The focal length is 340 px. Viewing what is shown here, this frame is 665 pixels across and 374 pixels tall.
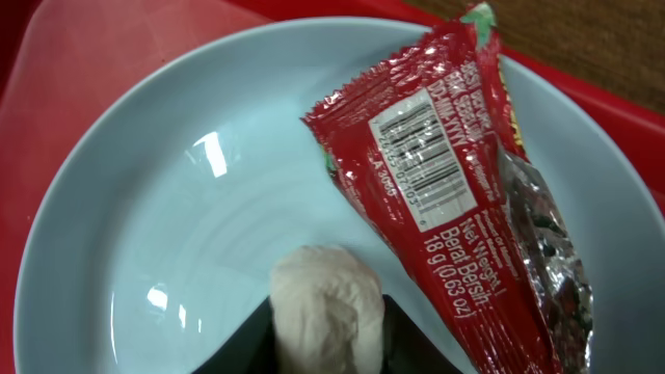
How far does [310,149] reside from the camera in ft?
0.351

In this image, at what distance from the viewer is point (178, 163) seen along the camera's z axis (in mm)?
109

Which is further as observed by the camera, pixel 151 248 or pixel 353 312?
pixel 151 248

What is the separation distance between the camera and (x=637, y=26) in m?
0.105

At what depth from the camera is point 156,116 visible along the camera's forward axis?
3.92 inches

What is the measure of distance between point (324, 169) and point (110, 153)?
0.212 ft

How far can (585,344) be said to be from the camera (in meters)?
0.079

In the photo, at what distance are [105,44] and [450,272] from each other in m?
0.130

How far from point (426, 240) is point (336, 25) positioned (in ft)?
0.194

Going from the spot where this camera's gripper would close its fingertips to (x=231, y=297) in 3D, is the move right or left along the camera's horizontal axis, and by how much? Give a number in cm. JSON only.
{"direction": "left", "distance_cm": 3.3}

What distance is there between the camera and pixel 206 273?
0.371 ft

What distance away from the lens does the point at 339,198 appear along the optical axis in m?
0.108

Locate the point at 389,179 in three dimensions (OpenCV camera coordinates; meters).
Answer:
(0.015, -0.002, 0.083)

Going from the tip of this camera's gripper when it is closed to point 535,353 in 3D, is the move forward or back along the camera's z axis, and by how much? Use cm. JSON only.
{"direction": "back", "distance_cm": 1.7}

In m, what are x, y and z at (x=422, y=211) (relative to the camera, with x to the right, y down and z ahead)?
(0.022, 0.006, 0.081)

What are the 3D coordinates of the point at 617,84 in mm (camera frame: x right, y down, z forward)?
(92, -32, 106)

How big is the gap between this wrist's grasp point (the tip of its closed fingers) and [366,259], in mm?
22

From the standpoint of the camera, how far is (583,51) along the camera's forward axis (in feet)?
0.350

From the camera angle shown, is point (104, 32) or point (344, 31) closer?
point (344, 31)

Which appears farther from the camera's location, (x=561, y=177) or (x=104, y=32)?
(x=104, y=32)

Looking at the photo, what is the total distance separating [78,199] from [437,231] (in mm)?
104

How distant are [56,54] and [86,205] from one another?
0.184 ft

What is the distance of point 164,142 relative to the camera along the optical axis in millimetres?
105

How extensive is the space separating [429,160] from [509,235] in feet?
0.083

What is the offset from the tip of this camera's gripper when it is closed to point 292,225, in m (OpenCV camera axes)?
(-0.012, -0.022, 0.015)
